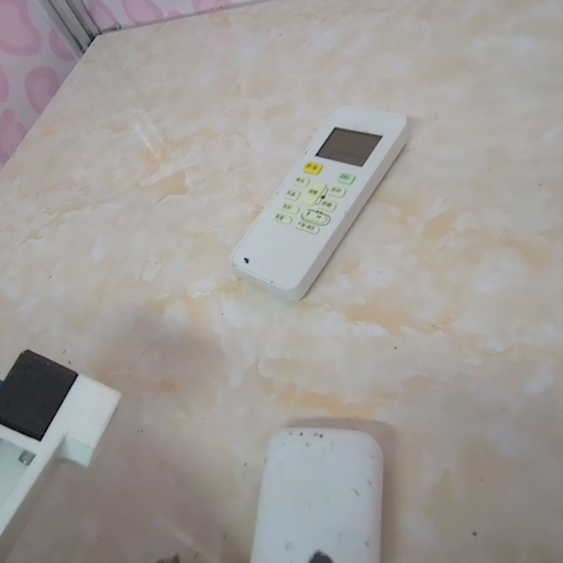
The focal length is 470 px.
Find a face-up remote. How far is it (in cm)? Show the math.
Pixel: (284, 252)
Edge pixels: (261, 284), (376, 111)
Apparent size = √((376 − 261)² + (284 − 111)²) = 208 px
Actual size ≈ 13.2 cm
Depth = focal length × actual size / apparent size = 470 × 13.2 / 208 = 29.8 cm
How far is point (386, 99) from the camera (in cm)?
32.7
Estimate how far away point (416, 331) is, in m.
0.237
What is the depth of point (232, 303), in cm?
29.7
